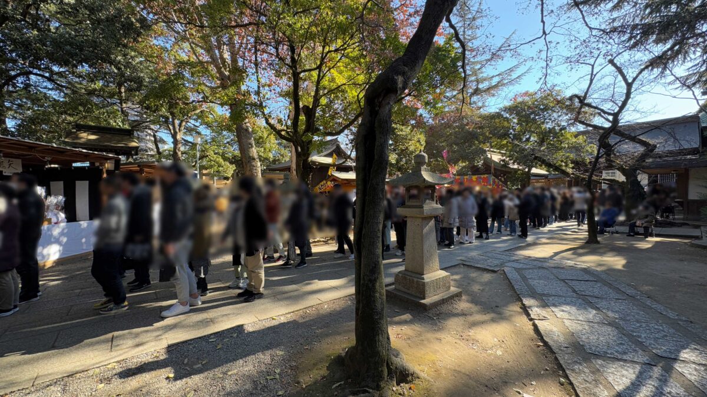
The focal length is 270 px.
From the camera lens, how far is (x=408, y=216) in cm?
573

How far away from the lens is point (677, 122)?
7.20 ft

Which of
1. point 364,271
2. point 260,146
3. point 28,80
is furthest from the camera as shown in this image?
point 260,146

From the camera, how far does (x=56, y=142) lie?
11203 millimetres

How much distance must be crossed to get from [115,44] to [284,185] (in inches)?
466

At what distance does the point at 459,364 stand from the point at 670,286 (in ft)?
20.9

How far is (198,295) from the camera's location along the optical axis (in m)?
5.08

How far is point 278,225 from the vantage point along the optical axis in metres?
1.07

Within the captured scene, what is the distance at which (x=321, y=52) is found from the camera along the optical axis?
25.2 ft

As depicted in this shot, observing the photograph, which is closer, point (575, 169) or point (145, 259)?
point (145, 259)

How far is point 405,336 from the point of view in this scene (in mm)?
4387

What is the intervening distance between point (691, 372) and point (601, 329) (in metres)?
1.04

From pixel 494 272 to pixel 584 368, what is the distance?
4.12 metres

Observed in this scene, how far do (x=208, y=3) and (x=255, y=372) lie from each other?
7.41 m

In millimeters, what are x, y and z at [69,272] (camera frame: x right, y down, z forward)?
(-7280, 1905, 6969)

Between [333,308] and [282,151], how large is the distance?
23628 mm

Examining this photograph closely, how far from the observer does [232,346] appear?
397 cm

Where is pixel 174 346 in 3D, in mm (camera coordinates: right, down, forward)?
(-2563, 2128, 3893)

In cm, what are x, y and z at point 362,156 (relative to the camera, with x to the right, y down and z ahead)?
(10, -48, 311)

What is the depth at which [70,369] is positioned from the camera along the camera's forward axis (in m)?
3.34

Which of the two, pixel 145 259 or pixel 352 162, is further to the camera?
pixel 352 162

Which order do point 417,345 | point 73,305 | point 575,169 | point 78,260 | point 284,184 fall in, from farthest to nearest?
point 78,260 → point 73,305 → point 417,345 → point 575,169 → point 284,184
